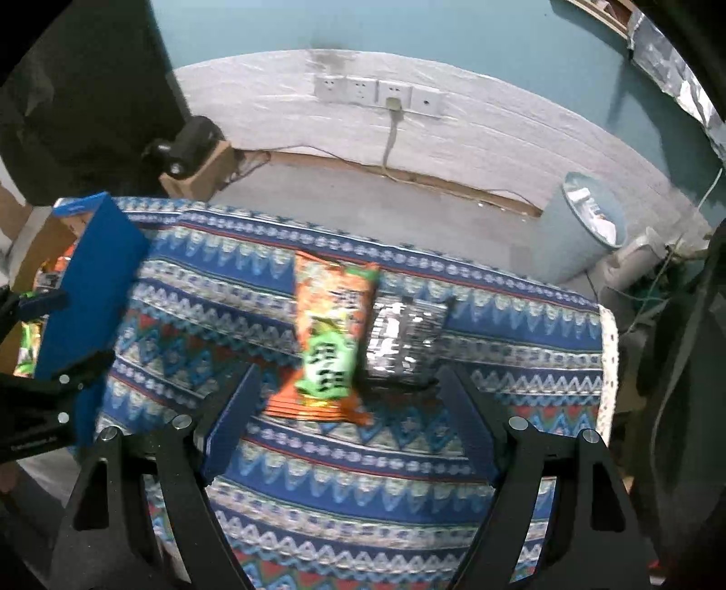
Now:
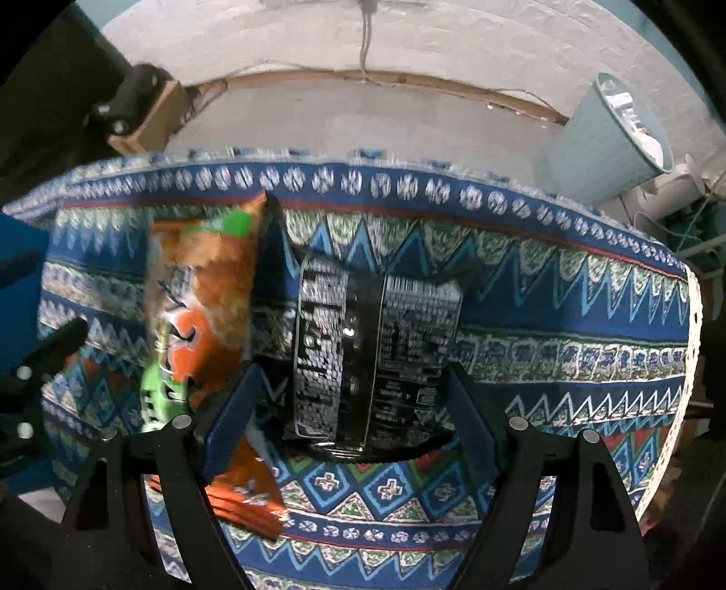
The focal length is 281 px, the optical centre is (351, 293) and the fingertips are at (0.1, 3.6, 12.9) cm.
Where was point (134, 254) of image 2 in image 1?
[260, 273]
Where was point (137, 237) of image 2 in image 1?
[263, 263]
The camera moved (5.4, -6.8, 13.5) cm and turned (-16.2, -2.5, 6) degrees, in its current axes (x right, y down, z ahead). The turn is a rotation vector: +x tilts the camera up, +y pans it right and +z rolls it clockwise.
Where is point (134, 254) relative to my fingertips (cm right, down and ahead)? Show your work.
Match in image 1: (260, 273)
Lens distortion: too large to triangulate
Depth by eye ≈ 14.7 cm
Right of the camera ≈ -14.7 cm
Down from the camera ≈ -2.7 cm
Offset = (right, down, depth) − fingertips = (-14.7, -2.7, 14.7) − (0.1, 3.6, 12.9) = (-14.8, -6.3, 1.8) cm
Is that point where the fingertips would close? no
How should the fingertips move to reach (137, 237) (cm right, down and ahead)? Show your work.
Match in image 1: (263, 263)
Lens distortion: too large to triangulate
Depth by eye ≈ 14.5 cm
Right of the camera ≈ -14.3 cm
Down from the camera ≈ -3.8 cm
Offset = (right, down, depth) − fingertips = (-14.3, -3.8, 14.5) − (0.1, 3.6, 12.9) = (-14.4, -7.4, 1.6) cm
Is that point where the fingertips would close? no
